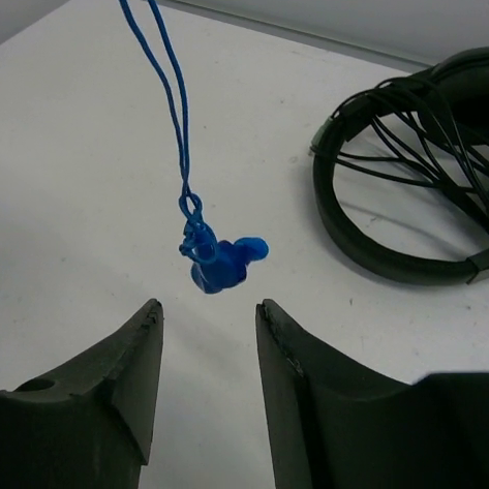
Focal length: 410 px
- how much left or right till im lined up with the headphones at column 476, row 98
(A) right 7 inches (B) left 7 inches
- A
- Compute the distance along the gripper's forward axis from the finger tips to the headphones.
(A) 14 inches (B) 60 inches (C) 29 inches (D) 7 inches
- D
